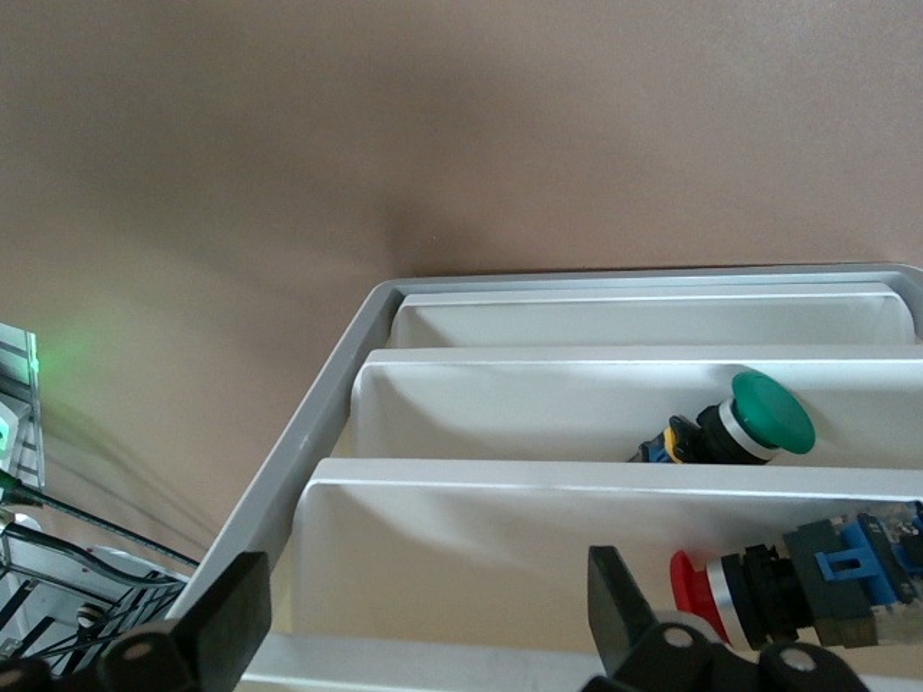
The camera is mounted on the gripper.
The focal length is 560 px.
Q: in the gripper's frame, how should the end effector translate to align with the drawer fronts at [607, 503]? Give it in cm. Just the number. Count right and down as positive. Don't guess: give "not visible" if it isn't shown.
(5.8, -0.9)
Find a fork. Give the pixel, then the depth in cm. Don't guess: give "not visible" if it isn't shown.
not visible
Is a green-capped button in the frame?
Yes
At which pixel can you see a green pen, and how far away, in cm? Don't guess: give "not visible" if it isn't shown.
not visible
